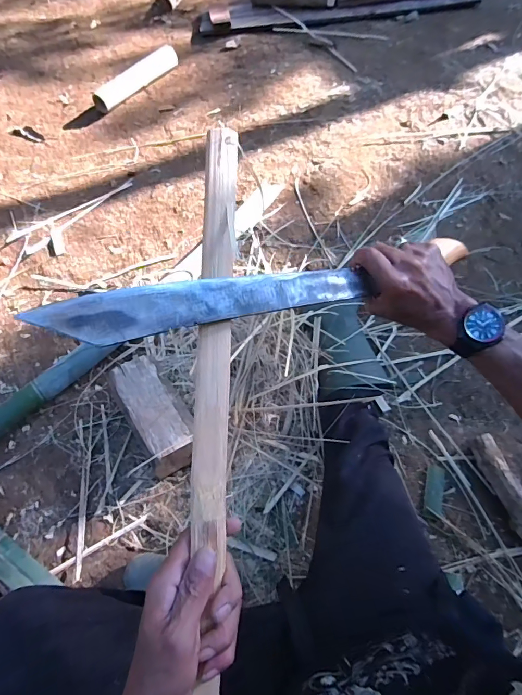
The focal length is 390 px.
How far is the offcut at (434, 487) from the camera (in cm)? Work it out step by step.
Opposite edges: (437, 465), (432, 514)
Actual size ~ 10.8 cm
Apparent size = sqrt((437 - 432)**2 + (514 - 465)**2) = 49 px
Depth = focal length * actual size / apparent size = 390 * 10.8 / 49 = 86.0 cm
